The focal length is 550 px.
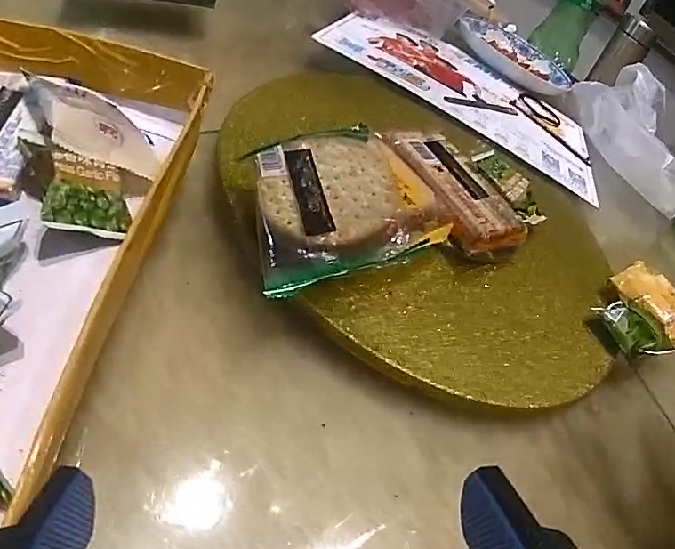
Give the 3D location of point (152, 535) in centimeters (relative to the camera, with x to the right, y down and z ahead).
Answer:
(-7.0, 10.0, 18.4)

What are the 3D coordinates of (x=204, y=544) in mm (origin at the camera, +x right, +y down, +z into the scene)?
(-50, 105, 190)

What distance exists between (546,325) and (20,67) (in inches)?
14.26

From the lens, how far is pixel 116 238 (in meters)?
0.225

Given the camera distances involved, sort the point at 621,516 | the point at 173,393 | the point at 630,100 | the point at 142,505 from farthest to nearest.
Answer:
the point at 630,100 > the point at 621,516 > the point at 173,393 > the point at 142,505

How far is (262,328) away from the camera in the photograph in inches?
10.67

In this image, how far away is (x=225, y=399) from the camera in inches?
9.34

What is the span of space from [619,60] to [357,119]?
58.3 cm

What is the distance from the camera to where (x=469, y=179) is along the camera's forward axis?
0.354 m

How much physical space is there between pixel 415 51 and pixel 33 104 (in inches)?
16.83

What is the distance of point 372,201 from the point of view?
27.0 centimetres

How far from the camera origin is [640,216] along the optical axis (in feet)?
1.811

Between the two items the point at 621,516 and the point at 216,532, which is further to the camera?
the point at 621,516

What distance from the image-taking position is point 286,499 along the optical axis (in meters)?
0.216

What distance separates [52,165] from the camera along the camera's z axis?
0.669 feet

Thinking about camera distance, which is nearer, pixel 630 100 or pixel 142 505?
pixel 142 505

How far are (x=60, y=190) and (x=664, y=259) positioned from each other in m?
0.570

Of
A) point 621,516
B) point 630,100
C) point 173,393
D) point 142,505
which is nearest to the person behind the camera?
point 142,505

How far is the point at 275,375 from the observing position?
25.5 centimetres

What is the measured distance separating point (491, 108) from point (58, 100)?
422mm

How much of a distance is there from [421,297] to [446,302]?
17 mm

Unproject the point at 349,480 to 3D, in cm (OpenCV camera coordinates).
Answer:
(0.7, 9.2, 23.4)

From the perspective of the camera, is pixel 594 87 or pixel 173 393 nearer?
pixel 173 393
